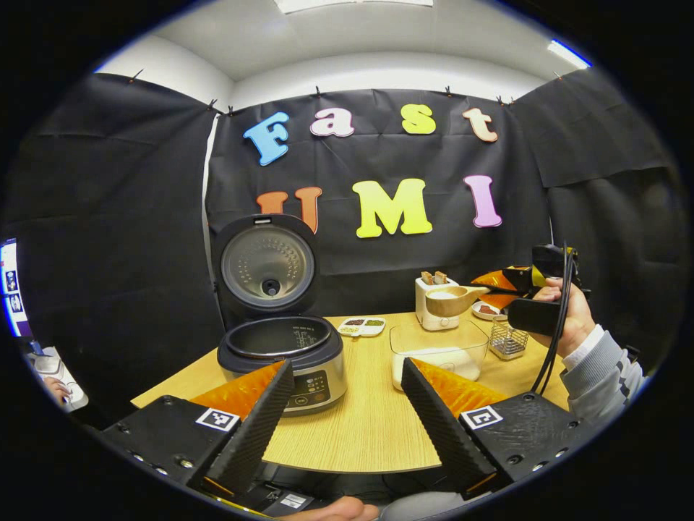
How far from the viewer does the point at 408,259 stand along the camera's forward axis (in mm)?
973

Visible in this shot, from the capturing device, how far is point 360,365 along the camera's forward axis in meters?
0.50

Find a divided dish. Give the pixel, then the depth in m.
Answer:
[361,325], 0.765 m

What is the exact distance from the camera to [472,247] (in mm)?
917

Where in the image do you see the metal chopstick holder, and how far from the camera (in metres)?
(510, 340), 0.427 metres

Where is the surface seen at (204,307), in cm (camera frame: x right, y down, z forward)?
(-69.0, 25.3, 94.7)

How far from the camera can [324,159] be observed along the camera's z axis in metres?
0.98

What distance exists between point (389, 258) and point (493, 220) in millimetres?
523

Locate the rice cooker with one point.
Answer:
(282, 351)

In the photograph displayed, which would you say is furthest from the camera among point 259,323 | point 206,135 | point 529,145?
point 206,135

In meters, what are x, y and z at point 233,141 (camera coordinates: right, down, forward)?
(-0.620, -0.729, 0.984)

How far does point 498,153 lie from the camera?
0.81 metres

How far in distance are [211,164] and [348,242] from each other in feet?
2.87

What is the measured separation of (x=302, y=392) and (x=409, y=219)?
87.0 centimetres

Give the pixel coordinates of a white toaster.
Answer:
(423,291)

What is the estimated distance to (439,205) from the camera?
0.95 meters

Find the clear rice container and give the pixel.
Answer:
(437, 346)

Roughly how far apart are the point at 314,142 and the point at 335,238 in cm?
54.8

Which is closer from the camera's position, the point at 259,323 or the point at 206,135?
the point at 259,323

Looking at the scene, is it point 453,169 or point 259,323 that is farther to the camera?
point 453,169

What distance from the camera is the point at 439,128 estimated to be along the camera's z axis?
0.91 metres

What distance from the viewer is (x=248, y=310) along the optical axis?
1.510 ft
